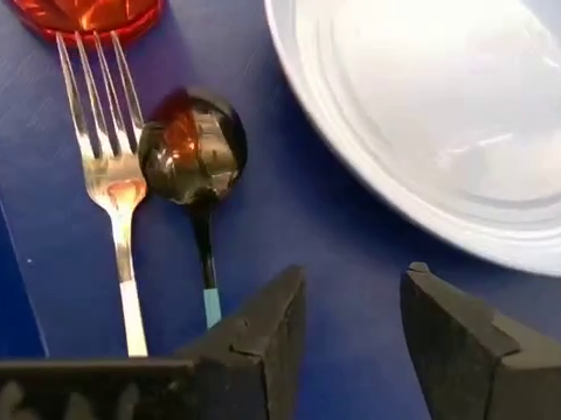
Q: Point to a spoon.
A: <195, 175>
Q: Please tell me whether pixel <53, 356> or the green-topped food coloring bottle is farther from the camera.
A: Not in view
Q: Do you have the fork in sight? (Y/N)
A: Y
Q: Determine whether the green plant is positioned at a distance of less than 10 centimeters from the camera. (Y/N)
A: Green plant not found
